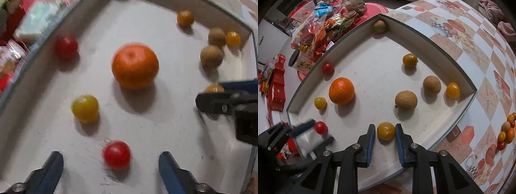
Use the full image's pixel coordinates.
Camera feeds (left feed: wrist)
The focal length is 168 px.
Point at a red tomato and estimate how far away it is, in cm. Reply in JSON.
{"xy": [116, 155], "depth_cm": 11.4}
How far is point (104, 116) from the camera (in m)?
0.140
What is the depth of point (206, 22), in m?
0.181
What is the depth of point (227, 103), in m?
0.094
